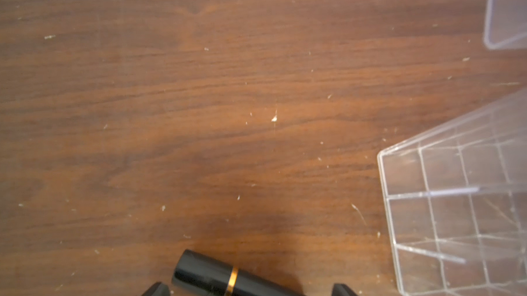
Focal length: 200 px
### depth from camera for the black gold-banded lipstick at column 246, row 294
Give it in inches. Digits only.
4.2

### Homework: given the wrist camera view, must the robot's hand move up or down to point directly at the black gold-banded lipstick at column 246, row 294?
down

